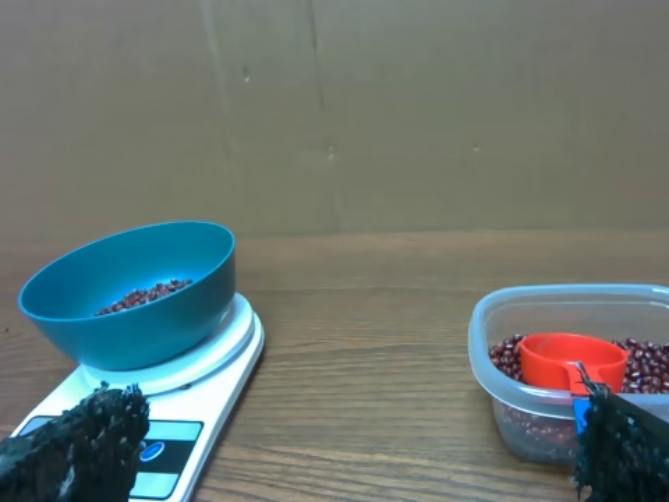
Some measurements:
Where does the scale seen at (193, 377) sit, left or right, with respect to the gripper? -> left
In the direction the fingers point, how far is the scale seen at (193, 377) ahead of the jaws? Report lengths in cm. -> 20.0
